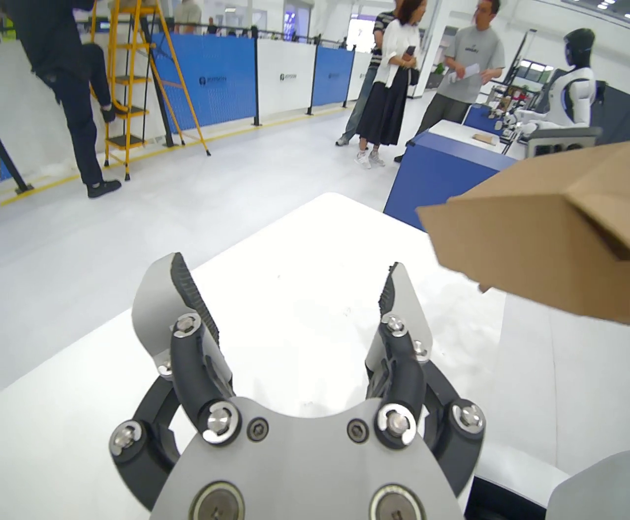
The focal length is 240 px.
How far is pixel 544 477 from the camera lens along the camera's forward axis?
21.61 inches

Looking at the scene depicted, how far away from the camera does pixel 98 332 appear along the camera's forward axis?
382 mm

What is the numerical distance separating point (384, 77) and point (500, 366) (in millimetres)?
2563

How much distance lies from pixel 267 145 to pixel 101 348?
3069mm

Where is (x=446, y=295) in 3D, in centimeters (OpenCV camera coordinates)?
(32.3, 6.8, 53.7)

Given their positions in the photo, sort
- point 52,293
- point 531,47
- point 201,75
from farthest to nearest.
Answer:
1. point 531,47
2. point 201,75
3. point 52,293

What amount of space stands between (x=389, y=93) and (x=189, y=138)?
2301 mm

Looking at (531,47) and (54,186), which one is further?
(531,47)

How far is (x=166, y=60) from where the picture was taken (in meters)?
2.112

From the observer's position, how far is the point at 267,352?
1.302 ft

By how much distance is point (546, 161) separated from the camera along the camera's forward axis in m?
0.144

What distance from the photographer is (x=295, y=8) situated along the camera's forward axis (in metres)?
4.108

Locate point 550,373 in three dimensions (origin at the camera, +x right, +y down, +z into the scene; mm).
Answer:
(1287, 567, 1135)

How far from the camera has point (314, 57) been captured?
141.25 inches

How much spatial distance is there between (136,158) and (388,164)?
2.844 metres

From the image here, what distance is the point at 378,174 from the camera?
105.46 inches

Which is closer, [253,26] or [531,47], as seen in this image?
[253,26]

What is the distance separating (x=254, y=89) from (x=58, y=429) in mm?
3874

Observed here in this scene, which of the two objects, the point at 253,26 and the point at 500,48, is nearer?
the point at 500,48

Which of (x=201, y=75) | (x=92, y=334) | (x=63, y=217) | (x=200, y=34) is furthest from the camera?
(x=201, y=75)

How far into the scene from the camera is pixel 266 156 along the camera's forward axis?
2.695 meters

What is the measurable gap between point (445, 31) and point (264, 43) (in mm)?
4945

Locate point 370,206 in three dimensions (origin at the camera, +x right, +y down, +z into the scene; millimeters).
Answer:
(586, -538, 2129)
